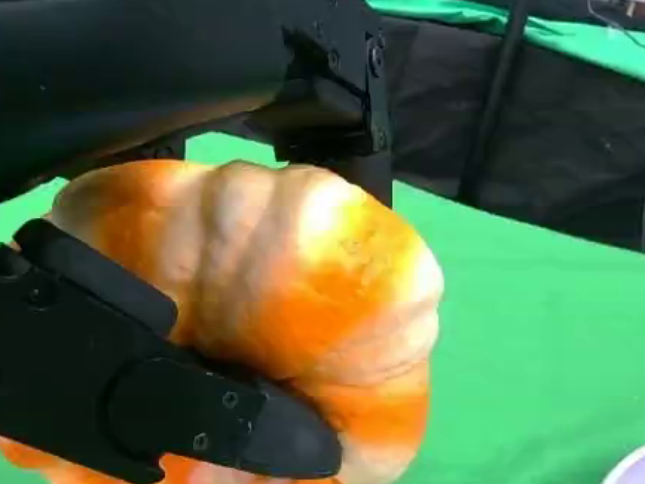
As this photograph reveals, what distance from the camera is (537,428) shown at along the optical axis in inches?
9.60

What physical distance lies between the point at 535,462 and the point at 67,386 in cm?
19.8

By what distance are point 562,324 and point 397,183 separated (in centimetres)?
20.7

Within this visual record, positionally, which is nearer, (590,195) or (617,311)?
(617,311)

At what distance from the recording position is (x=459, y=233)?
41.5 cm

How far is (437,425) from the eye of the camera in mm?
237

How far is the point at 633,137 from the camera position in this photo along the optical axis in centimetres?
80.1

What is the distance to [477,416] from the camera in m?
0.246

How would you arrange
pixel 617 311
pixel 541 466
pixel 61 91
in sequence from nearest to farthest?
pixel 61 91
pixel 541 466
pixel 617 311

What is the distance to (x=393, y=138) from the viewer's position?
902 millimetres

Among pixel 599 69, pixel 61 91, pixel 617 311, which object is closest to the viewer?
pixel 61 91

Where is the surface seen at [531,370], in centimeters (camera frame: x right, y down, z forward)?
(9.9, 6.2, 28.1)

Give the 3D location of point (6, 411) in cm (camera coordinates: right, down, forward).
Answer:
(-4.3, 2.3, 7.7)

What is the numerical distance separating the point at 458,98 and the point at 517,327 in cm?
60.3

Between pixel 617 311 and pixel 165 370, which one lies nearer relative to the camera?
pixel 165 370

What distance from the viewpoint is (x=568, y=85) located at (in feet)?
2.632

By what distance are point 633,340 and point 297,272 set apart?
280 mm

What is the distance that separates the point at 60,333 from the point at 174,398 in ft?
0.064

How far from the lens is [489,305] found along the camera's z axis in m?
0.331

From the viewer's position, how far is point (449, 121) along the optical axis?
870 mm

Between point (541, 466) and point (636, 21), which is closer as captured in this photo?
point (541, 466)

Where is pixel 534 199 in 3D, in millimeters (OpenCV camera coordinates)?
(309, -62, 872)
